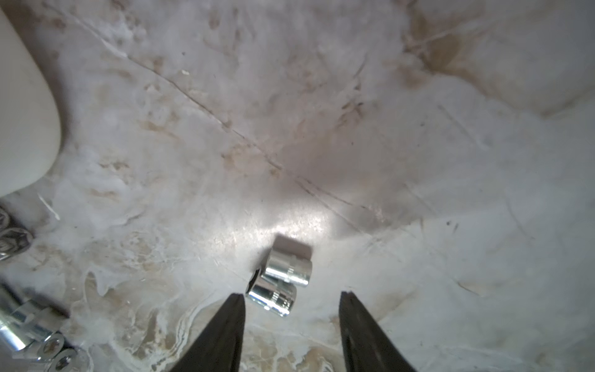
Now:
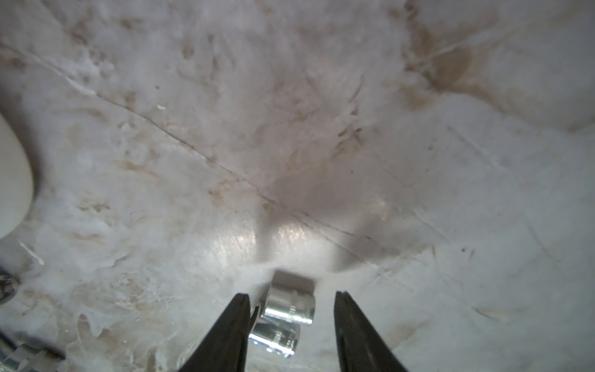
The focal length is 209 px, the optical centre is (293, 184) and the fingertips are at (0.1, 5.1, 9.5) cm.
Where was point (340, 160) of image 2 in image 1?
[342, 131]
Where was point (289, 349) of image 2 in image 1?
[285, 309]
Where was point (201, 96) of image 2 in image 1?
[222, 64]
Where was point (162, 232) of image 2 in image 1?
[175, 193]
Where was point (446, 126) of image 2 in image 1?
[437, 105]
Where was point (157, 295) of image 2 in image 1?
[164, 256]
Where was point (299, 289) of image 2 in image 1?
[298, 254]
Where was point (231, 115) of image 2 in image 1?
[248, 83]
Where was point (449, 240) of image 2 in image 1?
[436, 213]
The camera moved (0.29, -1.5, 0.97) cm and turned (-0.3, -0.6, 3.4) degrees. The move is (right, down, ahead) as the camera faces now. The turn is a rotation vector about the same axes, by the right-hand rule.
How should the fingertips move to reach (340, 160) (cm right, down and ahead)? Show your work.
Match in image 1: (342, 131)
Lens distortion: small
Corrected for the turn = (342, 131) rotated by (0.3, 0.6, -3.4) degrees = (341, 127)
Shift in y = 127 - 160 = -33 px
Pixels from centre = 127 - 184 = -57 px
Depth = (focal length * move down - pixels from centre * move ahead) / shift = (209 * (-1.5) - (-57) * 0.97) / (-33) = (-313.5 - (-55.29)) / (-33) = -258.21 / (-33) = 7.8 cm
Right of the camera = (x - centre x) * depth / focal length = (340 - 293) * 7.8 / 209 = 1.8 cm
Down from the camera = (y - centre y) * depth / focal length = (160 - 184) * 7.8 / 209 = -0.9 cm
Offset = (right, down, depth) - fingertips = (1.8, -0.9, 7.8) - (0.1, 5.1, 9.5) = (1.7, -6.0, -1.7) cm
Is that point where the fingertips would close? no
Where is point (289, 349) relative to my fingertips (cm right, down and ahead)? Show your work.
Match in image 1: (285, 309)
Lens distortion: small
Corrected for the turn = (285, 309) rotated by (0.3, 0.6, -3.4) degrees = (295, 308)
Shift in y = 308 - 349 = -41 px
Pixels from centre = 308 - 184 = 124 px
Depth = (focal length * move down - pixels from centre * move ahead) / shift = (209 * (-1.5) - 124 * 0.97) / (-41) = (-313.5 - 120.28) / (-41) = -433.78 / (-41) = 10.6 cm
Right of the camera: about -0.2 cm
Down from the camera: about 7.8 cm
Offset = (right, down, depth) - fingertips = (-0.2, 7.8, 10.6) - (0.1, 5.1, 9.5) = (-0.3, 2.7, 1.1) cm
Is that point where the fingertips would close? no
